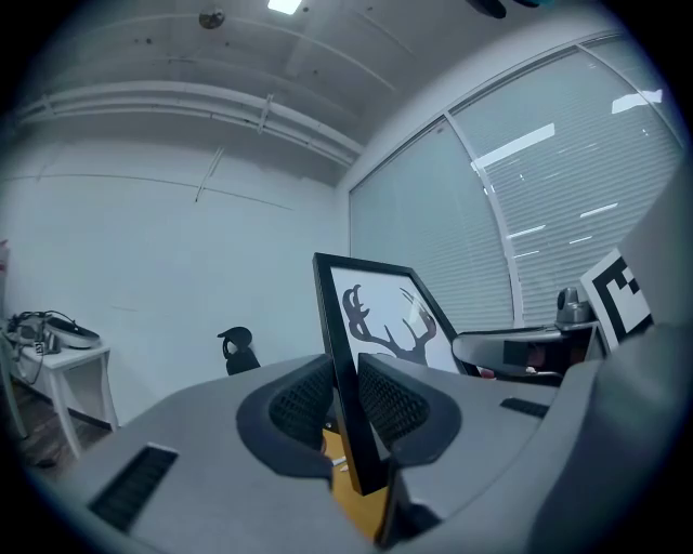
Input: Can you measure the surface at (238, 311) to the surface at (325, 174)? Give it in centimeters. Roughly is fine.
Output: around 192 cm
Input: Does the surface at (238, 311) appear deeper in the image than the surface at (449, 143)?
Output: yes
Input: Depth reading at the surface at (244, 208)? Give it in centimeters. Roughly is fine.
Output: around 135 cm
Input: how far between the surface at (322, 140) and the surface at (244, 208)
Give it in centimeters. Roughly is fine.
Output: around 107 cm
